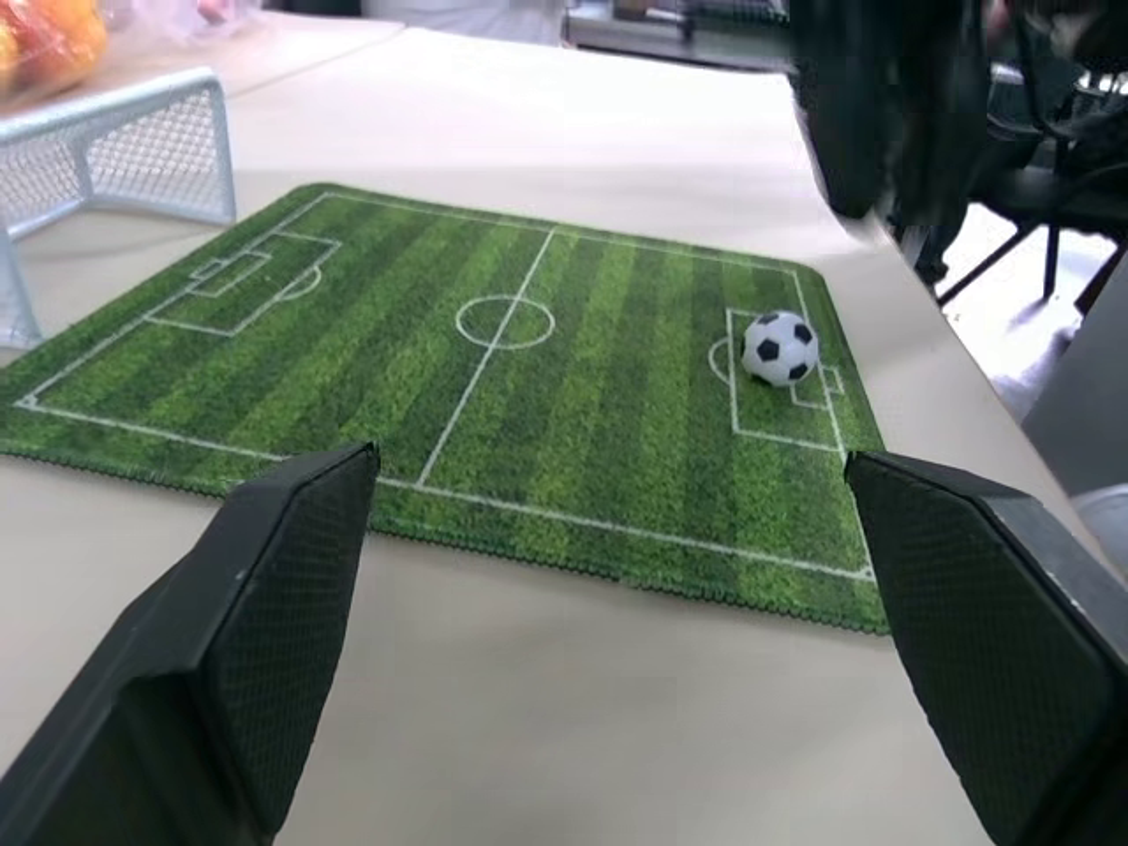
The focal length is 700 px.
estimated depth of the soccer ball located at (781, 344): 8.2 inches
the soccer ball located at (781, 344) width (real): 0.9 inches
